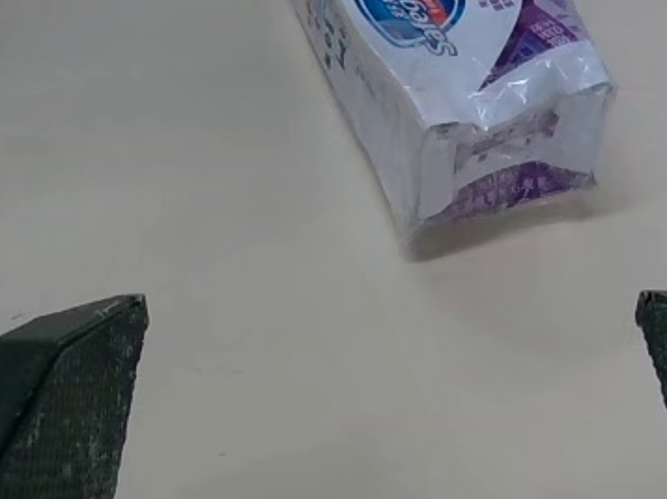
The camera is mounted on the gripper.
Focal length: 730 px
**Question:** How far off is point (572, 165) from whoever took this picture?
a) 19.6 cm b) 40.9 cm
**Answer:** a) 19.6 cm

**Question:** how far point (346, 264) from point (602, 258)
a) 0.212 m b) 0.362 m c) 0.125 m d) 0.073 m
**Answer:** d) 0.073 m

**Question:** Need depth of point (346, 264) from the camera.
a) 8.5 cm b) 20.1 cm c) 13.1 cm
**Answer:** b) 20.1 cm

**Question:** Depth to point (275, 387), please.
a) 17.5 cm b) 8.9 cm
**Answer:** a) 17.5 cm

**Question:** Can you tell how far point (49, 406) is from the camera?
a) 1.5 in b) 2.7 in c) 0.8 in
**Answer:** b) 2.7 in

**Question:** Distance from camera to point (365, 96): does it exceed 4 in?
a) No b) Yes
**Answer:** b) Yes

